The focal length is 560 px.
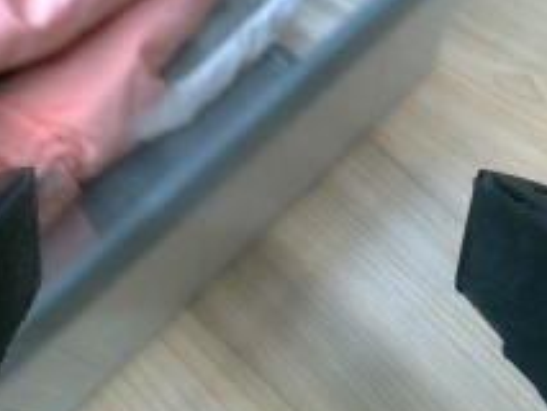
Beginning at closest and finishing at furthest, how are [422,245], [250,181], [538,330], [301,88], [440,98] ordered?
[538,330]
[301,88]
[250,181]
[422,245]
[440,98]

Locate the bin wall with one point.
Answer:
(265, 165)

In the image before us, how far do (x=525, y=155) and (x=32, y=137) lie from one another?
0.593ft

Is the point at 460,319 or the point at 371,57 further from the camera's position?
the point at 460,319

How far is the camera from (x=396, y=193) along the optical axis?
22.4cm

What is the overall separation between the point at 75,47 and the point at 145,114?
0.031 m

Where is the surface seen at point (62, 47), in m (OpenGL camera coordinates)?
(-0.063, 0.047, -0.158)

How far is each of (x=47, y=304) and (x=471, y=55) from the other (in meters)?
0.206

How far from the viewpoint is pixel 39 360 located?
5.52 inches

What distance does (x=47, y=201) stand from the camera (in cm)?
16.2

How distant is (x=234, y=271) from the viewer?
0.701ft

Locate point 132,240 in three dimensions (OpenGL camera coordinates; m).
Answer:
(-0.033, -0.008, -0.129)

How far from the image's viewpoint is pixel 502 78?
24.4cm

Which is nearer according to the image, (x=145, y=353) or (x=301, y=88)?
(x=301, y=88)

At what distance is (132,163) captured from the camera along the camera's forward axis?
0.211m

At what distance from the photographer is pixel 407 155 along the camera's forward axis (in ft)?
0.757

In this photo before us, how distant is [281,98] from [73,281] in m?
0.067

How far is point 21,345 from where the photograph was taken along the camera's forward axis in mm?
120
